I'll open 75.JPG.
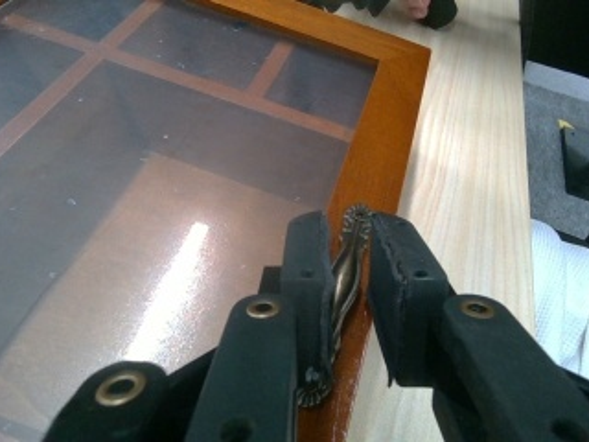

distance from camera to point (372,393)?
15.8 centimetres
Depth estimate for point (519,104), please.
28.0 centimetres
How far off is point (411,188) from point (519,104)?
13.2 centimetres
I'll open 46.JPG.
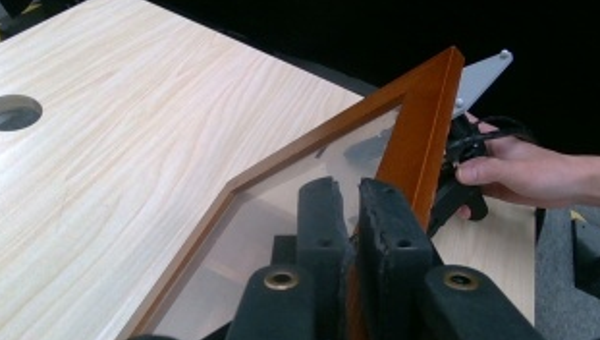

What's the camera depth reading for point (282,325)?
6.1 centimetres
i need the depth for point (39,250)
31.4 centimetres
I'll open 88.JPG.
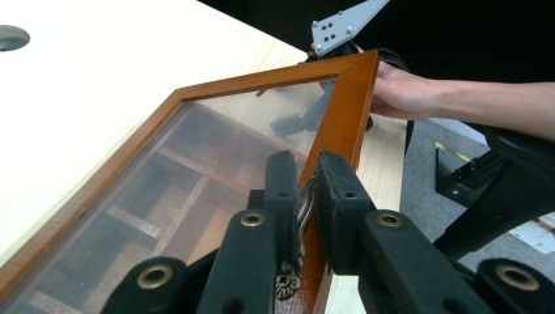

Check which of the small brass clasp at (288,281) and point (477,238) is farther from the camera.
point (477,238)
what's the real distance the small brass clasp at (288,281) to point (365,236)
2.9 centimetres
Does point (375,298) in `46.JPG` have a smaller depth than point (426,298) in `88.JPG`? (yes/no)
no
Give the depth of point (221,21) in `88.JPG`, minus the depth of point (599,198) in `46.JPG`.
11.8 centimetres
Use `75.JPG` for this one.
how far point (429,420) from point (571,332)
17.4 centimetres
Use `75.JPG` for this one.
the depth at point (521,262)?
20.4 centimetres
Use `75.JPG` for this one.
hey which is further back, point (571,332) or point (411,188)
point (571,332)
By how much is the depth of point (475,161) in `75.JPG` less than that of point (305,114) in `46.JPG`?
25.4 centimetres
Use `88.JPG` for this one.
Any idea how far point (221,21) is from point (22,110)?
31.2 centimetres
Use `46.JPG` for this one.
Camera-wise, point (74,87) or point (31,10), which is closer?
point (74,87)
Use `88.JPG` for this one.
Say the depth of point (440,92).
33.9 centimetres
